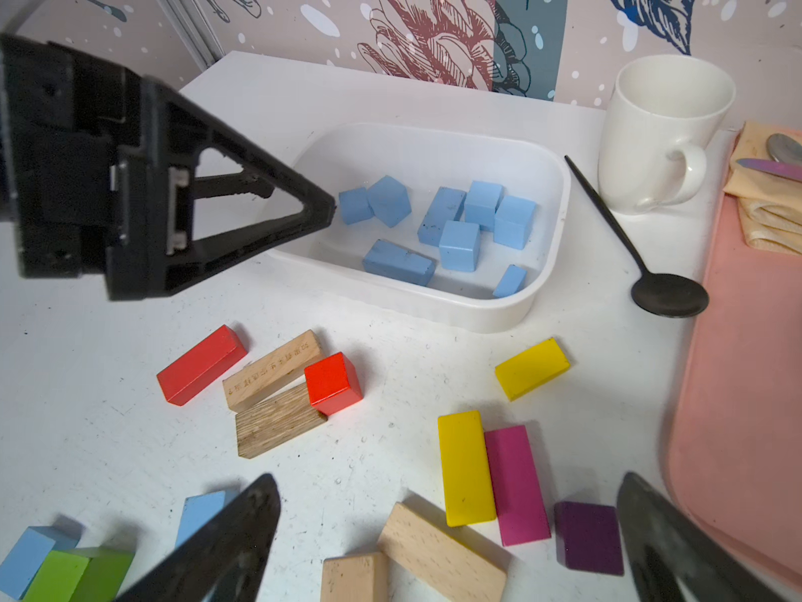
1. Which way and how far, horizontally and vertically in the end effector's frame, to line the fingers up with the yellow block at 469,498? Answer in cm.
right by 1.1 centimeters and down by 9.8 centimeters
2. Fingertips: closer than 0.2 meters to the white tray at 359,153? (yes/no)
no
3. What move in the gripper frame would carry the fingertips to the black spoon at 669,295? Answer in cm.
right by 16.6 centimeters, down by 2.6 centimeters and forward by 16.9 centimeters
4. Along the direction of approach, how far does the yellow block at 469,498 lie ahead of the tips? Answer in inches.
2.6 inches
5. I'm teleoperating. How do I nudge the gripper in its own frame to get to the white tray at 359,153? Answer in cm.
left by 9.7 centimeters, up by 5.5 centimeters and forward by 31.7 centimeters
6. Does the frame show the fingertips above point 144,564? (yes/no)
yes
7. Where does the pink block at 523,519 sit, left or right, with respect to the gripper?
right
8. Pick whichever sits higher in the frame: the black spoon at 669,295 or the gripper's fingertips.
the black spoon at 669,295
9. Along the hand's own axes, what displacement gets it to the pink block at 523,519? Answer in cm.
right by 4.3 centimeters, down by 11.1 centimeters and forward by 6.2 centimeters
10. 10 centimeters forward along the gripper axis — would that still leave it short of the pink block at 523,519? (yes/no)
no
